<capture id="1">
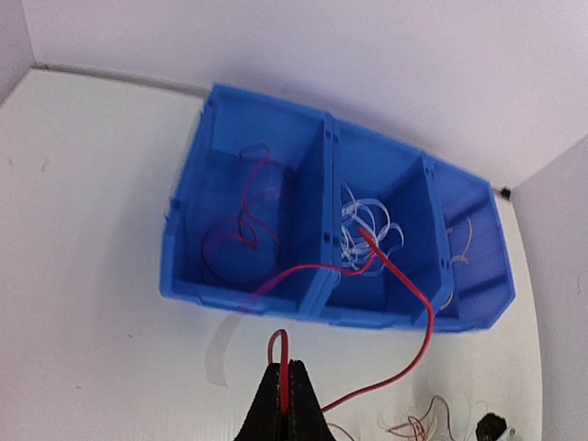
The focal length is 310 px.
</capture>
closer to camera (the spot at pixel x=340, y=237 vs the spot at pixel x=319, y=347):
spot at pixel x=340, y=237
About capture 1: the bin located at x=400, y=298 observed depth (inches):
15.0
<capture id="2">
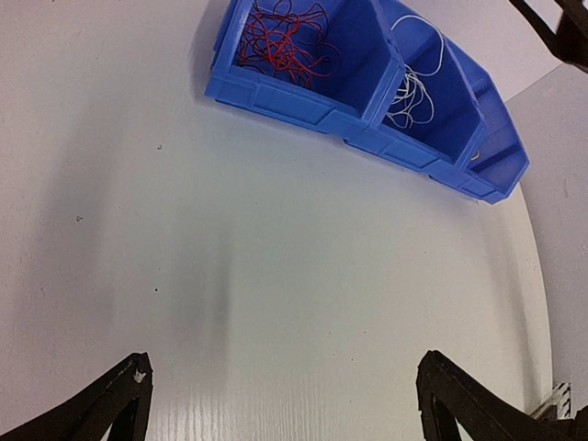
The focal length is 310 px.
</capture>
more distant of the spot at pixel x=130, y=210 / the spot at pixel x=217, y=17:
spot at pixel x=217, y=17
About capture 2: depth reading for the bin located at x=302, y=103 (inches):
10.4
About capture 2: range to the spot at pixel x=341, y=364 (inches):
9.6
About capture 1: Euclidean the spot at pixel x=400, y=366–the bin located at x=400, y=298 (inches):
3.9
